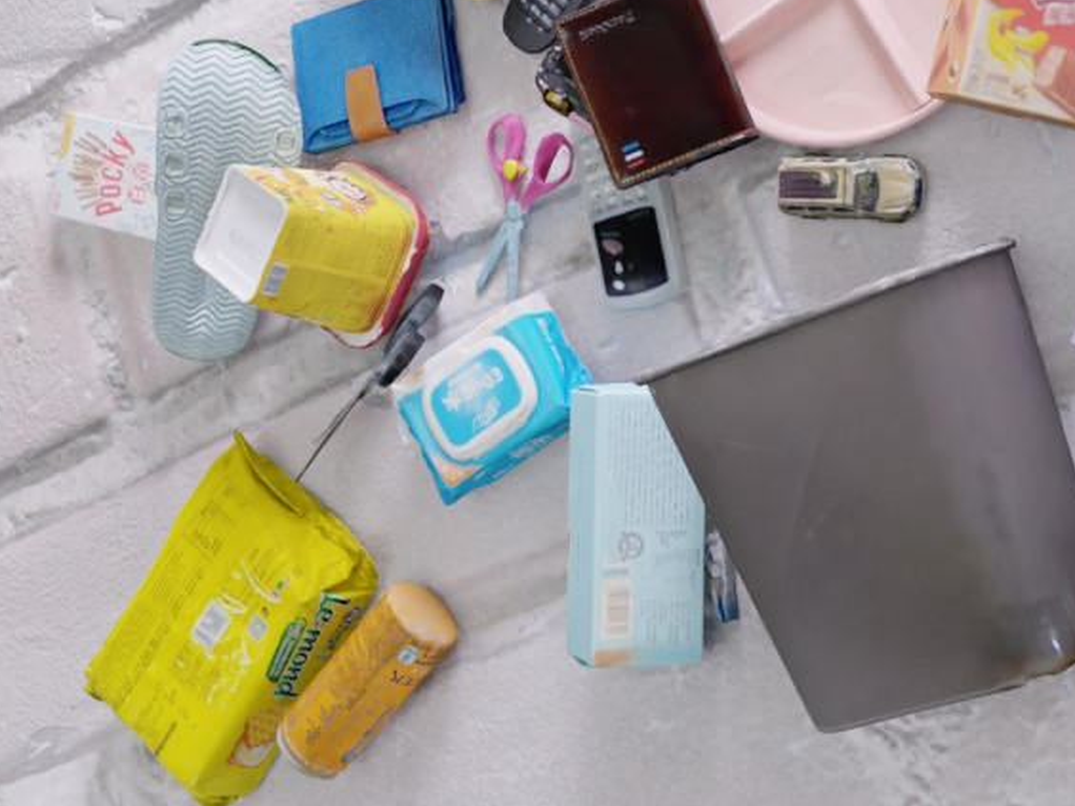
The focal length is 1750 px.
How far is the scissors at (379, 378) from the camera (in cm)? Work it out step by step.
Edge pixels: (437, 283), (300, 483)
Real size across the line of sight ≈ 16.9 cm
Size in the image = √((437 − 300)² + (483 − 283)²) = 242 px
Distance from the camera = focal length × real size ÷ size in the image = 1750 × 16.9 ÷ 242 = 122.2 cm
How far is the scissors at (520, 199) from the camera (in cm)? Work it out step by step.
Edge pixels: (522, 118), (509, 301)
Real size across the line of sight ≈ 12.5 cm
Size in the image = √((522 − 509)² + (301 − 118)²) = 183 px
Distance from the camera = focal length × real size ÷ size in the image = 1750 × 12.5 ÷ 183 = 119.5 cm
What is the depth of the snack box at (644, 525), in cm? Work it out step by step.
Edge pixels: (637, 384), (634, 666)
Real size across the line of sight ≈ 17.7 cm
Size in the image = √((637 − 634)² + (666 − 384)²) = 282 px
Distance from the camera = focal length × real size ÷ size in the image = 1750 × 17.7 ÷ 282 = 109.8 cm
